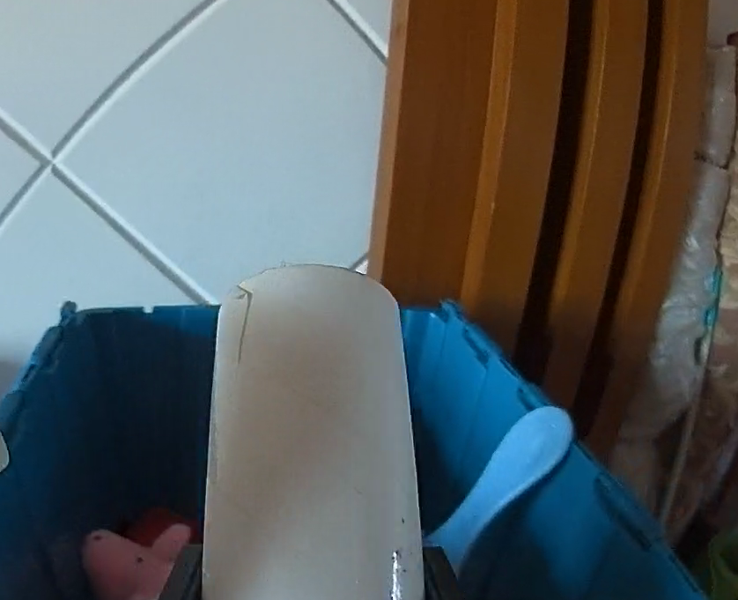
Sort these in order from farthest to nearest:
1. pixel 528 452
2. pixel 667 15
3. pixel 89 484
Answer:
pixel 667 15 → pixel 89 484 → pixel 528 452

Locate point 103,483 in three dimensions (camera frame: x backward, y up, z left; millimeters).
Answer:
(-450, -167, 252)

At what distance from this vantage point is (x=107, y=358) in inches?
19.25

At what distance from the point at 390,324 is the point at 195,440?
1.546 feet

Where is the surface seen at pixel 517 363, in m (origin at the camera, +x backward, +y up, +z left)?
(-0.765, -0.085, -0.215)

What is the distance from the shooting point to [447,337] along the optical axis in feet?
1.739

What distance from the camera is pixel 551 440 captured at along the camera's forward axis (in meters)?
0.332

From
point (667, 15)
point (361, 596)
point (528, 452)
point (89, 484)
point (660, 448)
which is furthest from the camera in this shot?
point (660, 448)

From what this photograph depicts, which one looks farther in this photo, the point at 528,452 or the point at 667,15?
the point at 667,15

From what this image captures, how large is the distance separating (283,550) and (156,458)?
1.648ft

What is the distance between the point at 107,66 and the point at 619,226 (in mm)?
724

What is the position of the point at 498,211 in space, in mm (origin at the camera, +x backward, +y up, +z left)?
(-646, 111, -156)

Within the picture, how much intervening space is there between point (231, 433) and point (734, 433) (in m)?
1.153

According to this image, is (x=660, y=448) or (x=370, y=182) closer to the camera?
(x=370, y=182)

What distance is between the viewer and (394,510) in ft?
0.299

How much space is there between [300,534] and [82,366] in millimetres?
436

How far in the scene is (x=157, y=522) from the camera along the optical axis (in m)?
0.487

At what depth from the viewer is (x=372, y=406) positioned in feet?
0.334

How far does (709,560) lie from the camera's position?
865 millimetres

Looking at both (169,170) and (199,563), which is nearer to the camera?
(199,563)

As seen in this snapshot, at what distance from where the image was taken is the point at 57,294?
2.132ft

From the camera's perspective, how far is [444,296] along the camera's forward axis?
71.0cm

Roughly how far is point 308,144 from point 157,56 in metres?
0.229
